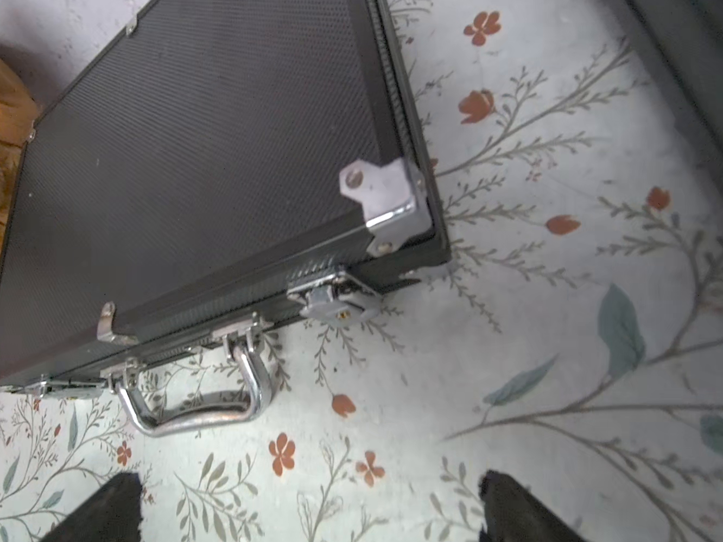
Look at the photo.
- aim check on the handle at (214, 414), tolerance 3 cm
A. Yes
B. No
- B
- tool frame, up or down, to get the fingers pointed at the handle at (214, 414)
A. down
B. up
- A
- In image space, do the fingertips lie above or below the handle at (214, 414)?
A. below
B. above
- A
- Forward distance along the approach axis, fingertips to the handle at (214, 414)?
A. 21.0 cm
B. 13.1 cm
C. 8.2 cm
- C
